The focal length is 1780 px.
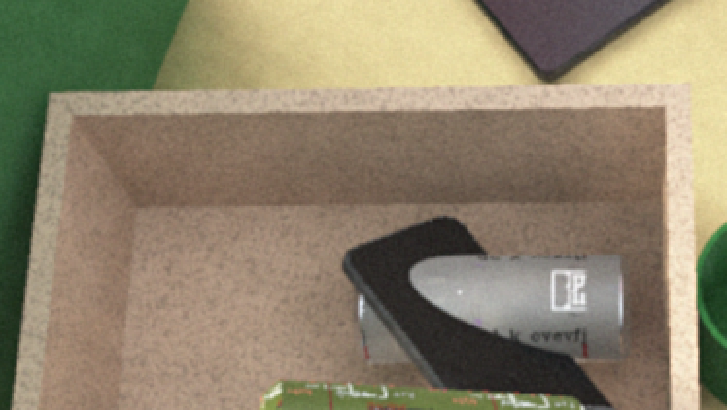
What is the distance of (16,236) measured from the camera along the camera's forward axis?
868 millimetres

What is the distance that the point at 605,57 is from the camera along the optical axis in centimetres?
95.2

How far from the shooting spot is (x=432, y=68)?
3.164 ft

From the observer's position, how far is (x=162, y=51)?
0.983 meters

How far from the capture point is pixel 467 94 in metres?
0.823

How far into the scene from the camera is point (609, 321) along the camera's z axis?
0.843m

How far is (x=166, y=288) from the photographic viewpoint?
0.935m

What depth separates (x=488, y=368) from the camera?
0.837 metres

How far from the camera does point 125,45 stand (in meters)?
0.934
